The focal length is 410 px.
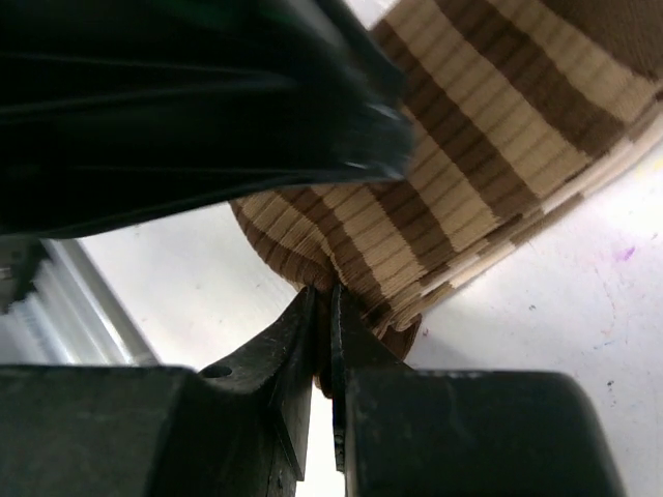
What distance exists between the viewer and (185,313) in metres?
0.205

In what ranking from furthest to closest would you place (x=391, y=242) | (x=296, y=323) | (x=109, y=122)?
(x=391, y=242), (x=296, y=323), (x=109, y=122)

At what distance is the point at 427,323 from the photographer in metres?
0.144

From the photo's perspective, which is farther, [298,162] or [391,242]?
[391,242]

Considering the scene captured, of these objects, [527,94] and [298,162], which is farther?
[527,94]

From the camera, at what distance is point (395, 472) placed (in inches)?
1.15

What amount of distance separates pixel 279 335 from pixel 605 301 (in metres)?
0.094

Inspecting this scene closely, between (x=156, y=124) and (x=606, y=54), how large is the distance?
4.04 inches

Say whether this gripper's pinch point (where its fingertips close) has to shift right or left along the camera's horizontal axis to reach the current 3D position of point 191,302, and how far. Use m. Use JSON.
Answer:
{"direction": "left", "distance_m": 0.069}

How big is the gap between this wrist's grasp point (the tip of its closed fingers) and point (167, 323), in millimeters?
109

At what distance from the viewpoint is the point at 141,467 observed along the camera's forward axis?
29 mm

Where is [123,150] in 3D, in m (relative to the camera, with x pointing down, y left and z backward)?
(-0.017, 0.038, -0.071)

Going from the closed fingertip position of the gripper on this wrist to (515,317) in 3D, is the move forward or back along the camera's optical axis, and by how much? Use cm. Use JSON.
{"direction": "back", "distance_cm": 2.0}

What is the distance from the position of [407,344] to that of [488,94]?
84 millimetres

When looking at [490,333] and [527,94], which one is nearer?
[527,94]

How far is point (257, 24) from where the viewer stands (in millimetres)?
61

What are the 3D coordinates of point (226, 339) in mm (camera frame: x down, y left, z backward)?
(44, 54, -193)

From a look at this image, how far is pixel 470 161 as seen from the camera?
0.117 m

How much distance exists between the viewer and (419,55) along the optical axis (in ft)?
0.406

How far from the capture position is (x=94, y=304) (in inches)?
9.54

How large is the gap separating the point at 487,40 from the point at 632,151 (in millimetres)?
49

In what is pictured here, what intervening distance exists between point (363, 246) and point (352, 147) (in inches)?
2.16

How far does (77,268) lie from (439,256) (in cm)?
23.1

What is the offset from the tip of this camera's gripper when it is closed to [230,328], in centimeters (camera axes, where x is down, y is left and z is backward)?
(2.0, 4.6, -4.2)

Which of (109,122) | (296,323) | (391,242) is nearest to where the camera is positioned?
(109,122)

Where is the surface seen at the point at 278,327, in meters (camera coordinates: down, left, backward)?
(0.021, 0.016, -0.103)

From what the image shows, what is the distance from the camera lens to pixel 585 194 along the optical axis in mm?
115
